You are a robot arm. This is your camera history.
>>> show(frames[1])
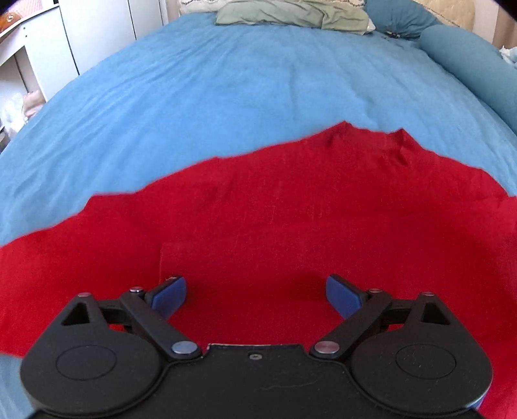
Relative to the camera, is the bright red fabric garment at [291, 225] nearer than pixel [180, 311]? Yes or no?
no

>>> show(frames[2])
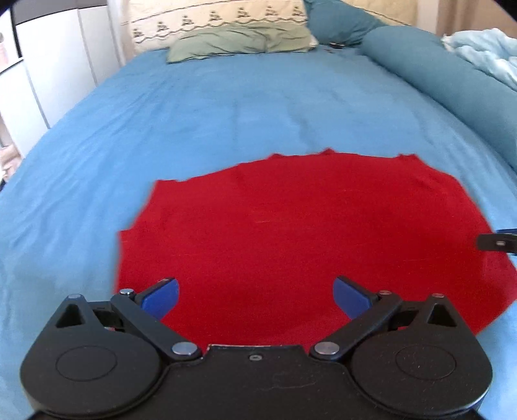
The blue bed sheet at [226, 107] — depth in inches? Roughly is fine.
Depth: 17 inches.

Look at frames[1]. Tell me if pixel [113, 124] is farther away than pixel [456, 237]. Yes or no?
yes

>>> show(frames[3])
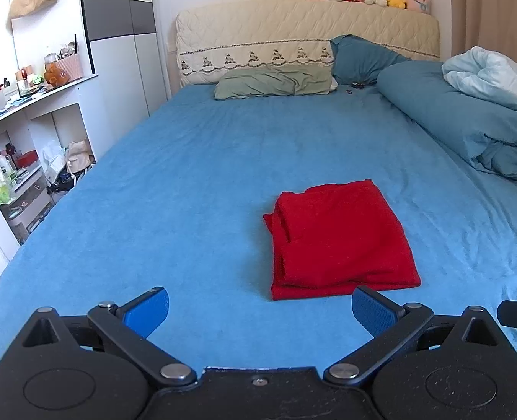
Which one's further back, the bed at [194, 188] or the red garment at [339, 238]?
The bed sits farther back.

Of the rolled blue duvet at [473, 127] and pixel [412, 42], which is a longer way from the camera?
That would be pixel [412, 42].

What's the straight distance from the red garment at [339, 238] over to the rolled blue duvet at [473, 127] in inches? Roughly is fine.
That's roughly 23 inches.

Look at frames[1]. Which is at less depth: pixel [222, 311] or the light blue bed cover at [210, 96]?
I'd say pixel [222, 311].

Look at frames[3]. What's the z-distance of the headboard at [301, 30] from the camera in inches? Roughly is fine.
Looks like 59 inches.

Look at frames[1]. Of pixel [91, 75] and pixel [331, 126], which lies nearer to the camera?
Pixel [331, 126], it seems.

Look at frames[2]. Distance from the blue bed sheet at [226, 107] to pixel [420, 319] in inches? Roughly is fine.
18 inches

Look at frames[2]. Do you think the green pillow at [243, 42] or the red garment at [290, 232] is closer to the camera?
Going with the red garment.

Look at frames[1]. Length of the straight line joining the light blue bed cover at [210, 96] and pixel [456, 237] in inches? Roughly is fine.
14 inches

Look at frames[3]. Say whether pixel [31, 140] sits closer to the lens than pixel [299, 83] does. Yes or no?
yes

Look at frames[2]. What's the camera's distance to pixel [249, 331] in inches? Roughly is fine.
I'd estimate 7 inches.

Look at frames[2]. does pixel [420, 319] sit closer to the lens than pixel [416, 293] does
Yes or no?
yes

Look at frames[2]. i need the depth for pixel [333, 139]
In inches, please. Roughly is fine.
Its depth is about 13 inches.

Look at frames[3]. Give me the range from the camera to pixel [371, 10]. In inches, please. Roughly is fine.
55 inches from the camera.

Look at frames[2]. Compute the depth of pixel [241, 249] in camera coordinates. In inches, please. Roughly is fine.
8 inches, roughly.

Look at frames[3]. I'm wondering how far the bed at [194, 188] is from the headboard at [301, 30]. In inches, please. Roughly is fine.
Straight line: 56 inches.

